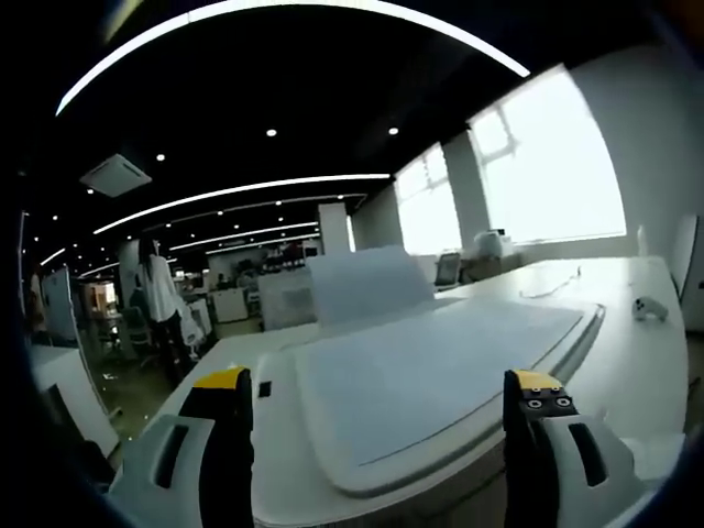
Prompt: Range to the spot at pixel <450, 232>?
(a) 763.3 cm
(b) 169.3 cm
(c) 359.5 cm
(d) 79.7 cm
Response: c

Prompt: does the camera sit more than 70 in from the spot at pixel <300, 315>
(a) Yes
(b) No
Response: b

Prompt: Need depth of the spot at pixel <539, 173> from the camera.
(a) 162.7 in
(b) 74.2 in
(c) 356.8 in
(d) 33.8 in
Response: b

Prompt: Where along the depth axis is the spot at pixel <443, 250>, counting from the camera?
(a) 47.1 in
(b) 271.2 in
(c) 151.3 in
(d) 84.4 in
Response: c

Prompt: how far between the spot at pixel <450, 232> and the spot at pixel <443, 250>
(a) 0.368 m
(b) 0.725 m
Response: a

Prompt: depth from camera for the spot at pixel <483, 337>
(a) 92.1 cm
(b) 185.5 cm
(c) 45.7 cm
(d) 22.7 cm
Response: d

